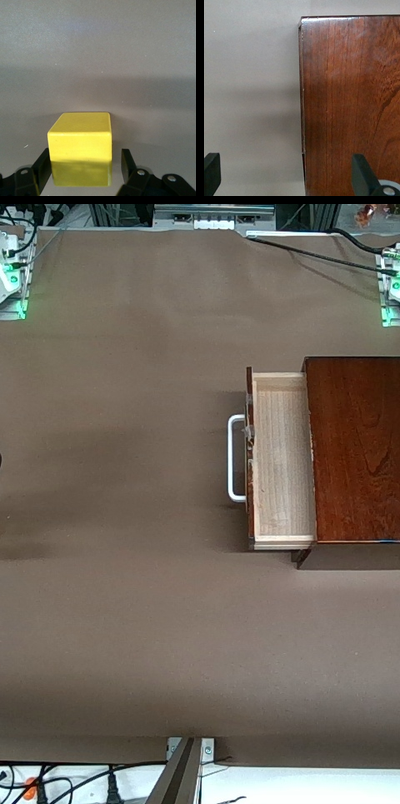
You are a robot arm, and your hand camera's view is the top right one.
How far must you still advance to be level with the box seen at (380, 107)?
0.198 m in the pointing direction.
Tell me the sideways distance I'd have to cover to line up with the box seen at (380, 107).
Something like 0.139 m to the right.
